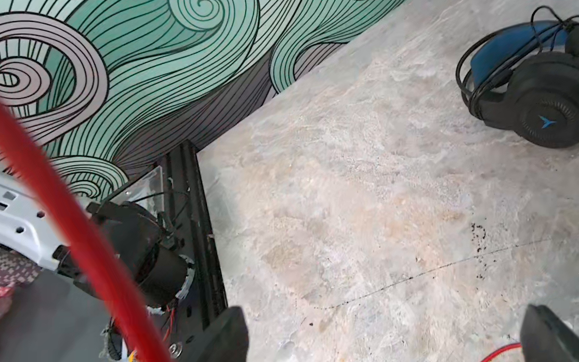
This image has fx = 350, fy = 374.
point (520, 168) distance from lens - 35.8 centimetres
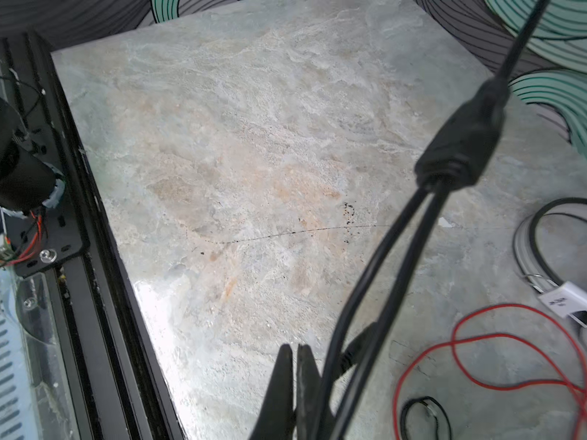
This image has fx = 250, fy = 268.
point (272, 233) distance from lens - 33.2 centimetres
